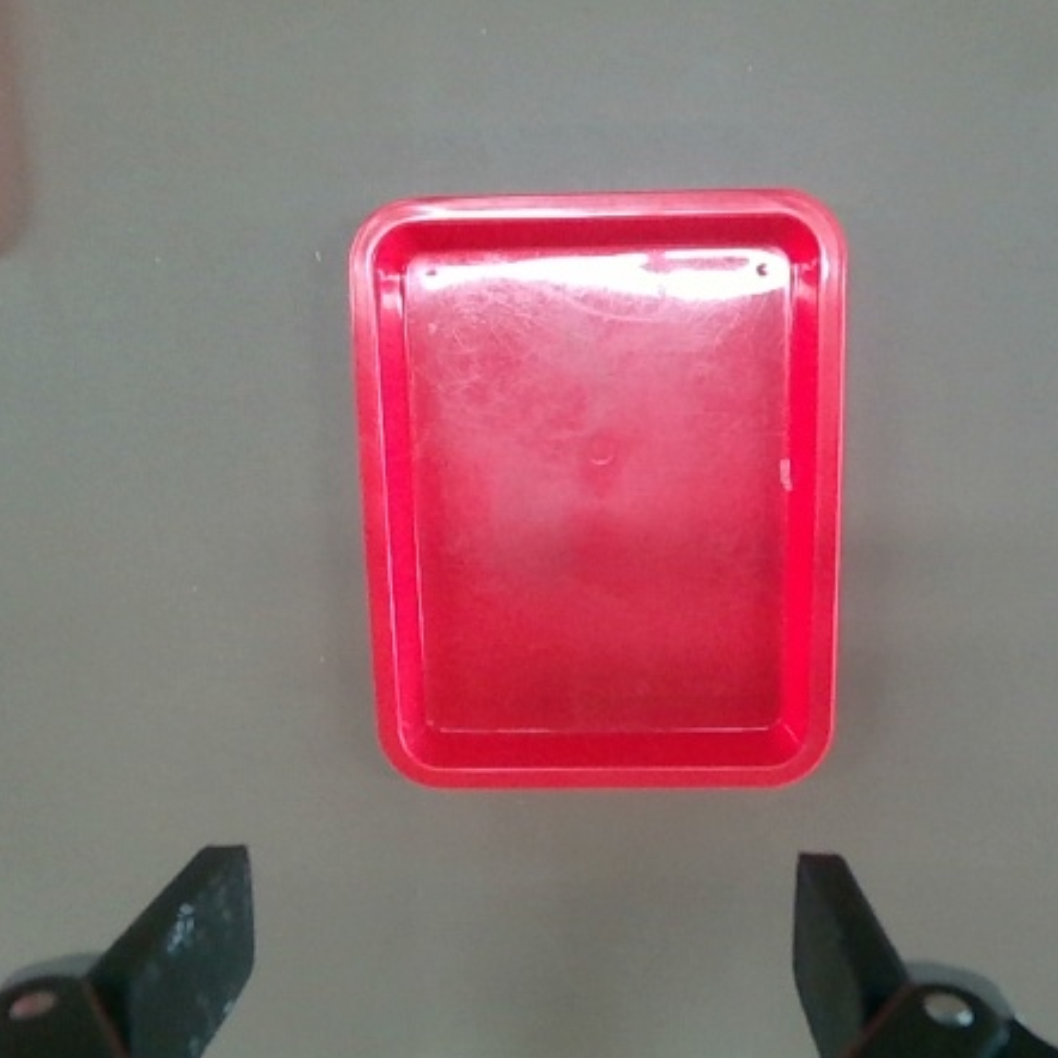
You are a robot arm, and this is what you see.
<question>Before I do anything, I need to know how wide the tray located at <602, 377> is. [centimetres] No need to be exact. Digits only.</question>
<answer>27</answer>
